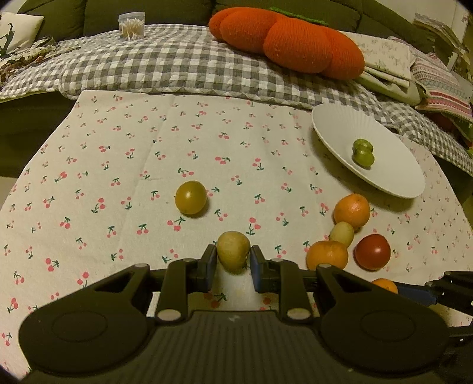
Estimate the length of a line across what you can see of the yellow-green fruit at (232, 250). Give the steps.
Real size ≈ 3.0 cm
Edge pixels: (228, 272), (236, 231)
Apparent size = √((236 - 228)² + (272 - 231)²) = 42 px
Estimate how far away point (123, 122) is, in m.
0.27
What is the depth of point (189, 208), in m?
0.19
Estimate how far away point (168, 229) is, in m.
0.19
